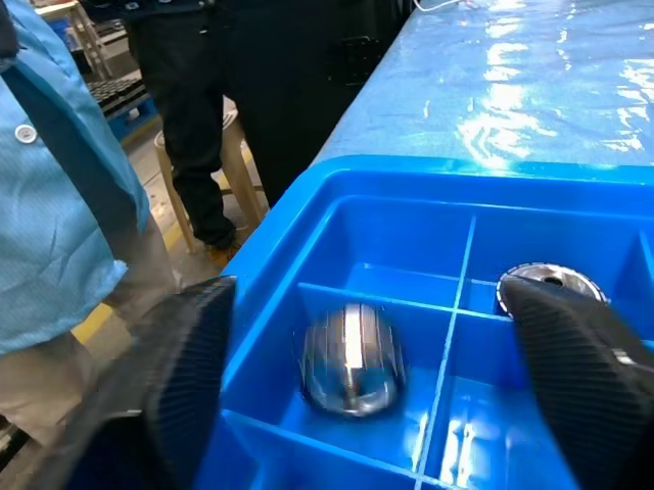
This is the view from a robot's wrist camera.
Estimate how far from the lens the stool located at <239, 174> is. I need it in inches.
49.4
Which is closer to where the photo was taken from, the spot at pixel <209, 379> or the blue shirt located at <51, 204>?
spot at pixel <209, 379>
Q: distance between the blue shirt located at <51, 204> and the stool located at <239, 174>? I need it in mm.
837
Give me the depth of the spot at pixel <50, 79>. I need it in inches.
17.7
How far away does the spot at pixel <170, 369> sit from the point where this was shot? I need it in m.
0.064
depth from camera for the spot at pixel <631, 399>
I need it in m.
0.061
